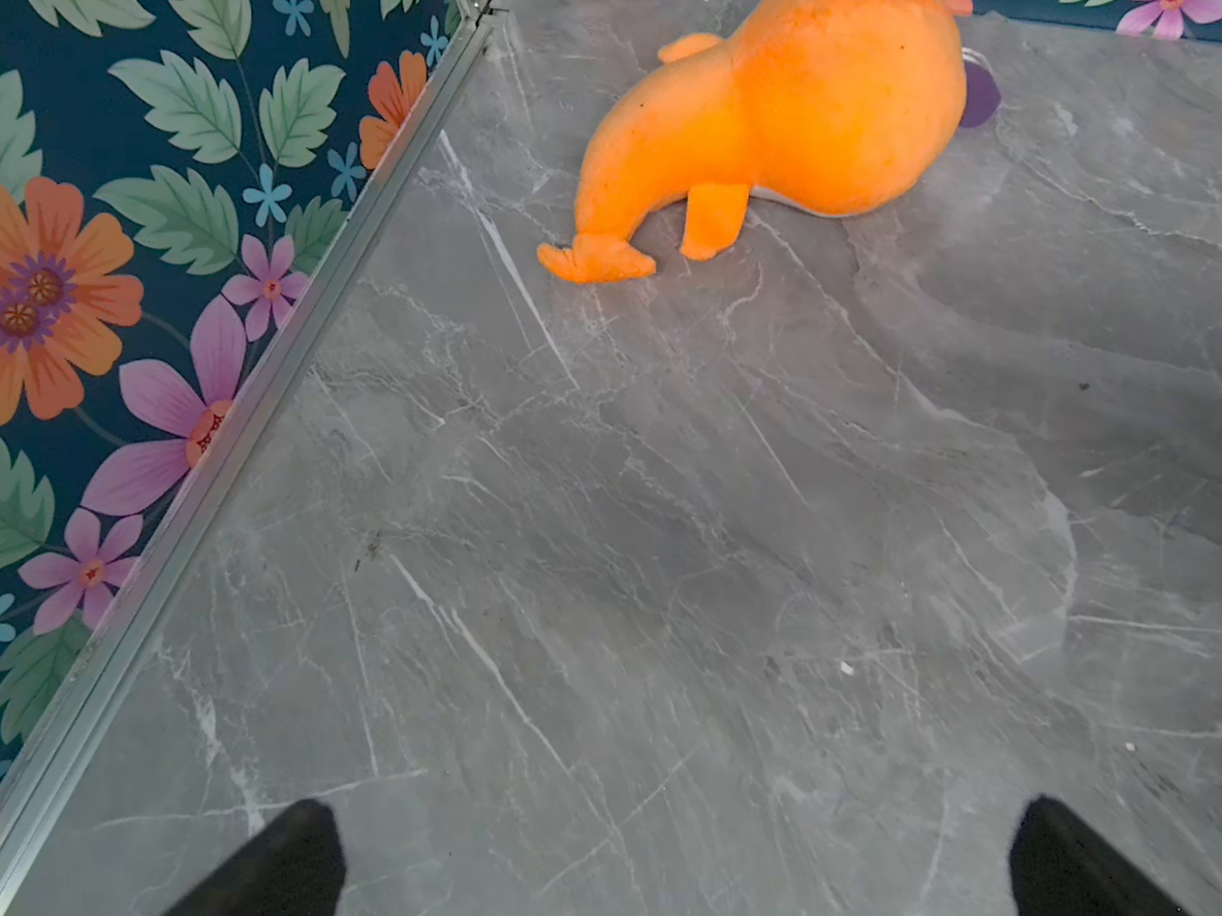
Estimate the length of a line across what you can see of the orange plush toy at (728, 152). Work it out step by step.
Physical size ≈ 22.6 cm
Edges: (543, 263), (953, 19)
Size in pixels = √((953 − 543)² + (263 − 19)²) = 477 px
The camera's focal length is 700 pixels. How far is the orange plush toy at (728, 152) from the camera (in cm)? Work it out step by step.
Distance = focal length × physical size ÷ size in pixels = 700 × 22.6 ÷ 477 = 33.2 cm
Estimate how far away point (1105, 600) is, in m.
0.288
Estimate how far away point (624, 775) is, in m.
0.273
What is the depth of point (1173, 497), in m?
0.304
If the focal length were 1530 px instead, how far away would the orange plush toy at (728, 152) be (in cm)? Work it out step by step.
Distance = focal length × physical size ÷ size in pixels = 1530 × 22.6 ÷ 477 = 72.5 cm
